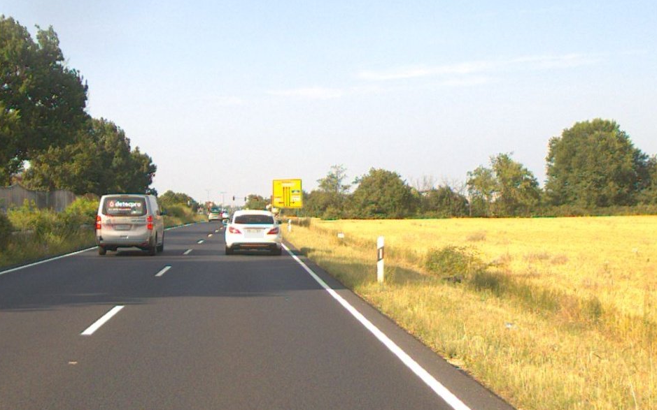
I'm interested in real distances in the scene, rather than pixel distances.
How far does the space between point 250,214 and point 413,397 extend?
2718cm

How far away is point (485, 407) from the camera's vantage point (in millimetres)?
9033

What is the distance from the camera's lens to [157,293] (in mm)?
20659

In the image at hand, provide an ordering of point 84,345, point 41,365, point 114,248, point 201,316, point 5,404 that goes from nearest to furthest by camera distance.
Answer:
1. point 5,404
2. point 41,365
3. point 84,345
4. point 201,316
5. point 114,248

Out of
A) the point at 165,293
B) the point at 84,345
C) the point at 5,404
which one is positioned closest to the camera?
the point at 5,404

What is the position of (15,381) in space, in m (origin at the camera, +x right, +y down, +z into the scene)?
(-2.78, 1.50, 9.88)

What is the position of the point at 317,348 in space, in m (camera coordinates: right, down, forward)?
(-0.13, 1.55, 12.79)

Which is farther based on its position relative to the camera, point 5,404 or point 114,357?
point 114,357

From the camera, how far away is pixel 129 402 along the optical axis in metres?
8.99

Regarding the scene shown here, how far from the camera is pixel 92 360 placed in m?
11.4

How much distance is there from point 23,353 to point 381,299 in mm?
8399

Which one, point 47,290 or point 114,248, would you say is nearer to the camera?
point 47,290

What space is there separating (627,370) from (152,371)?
4.81 metres

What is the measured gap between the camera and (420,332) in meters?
14.6

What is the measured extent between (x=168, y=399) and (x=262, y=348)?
131 inches

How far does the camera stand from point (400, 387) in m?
9.93

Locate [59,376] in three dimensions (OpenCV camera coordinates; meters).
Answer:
(-2.47, 1.50, 10.24)

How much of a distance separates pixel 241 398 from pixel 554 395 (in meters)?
2.51

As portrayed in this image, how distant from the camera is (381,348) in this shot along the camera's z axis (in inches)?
501

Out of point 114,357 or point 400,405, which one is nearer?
point 400,405

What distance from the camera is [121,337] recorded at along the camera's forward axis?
13377 millimetres

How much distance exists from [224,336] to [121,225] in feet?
68.1

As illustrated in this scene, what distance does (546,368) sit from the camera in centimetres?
1129
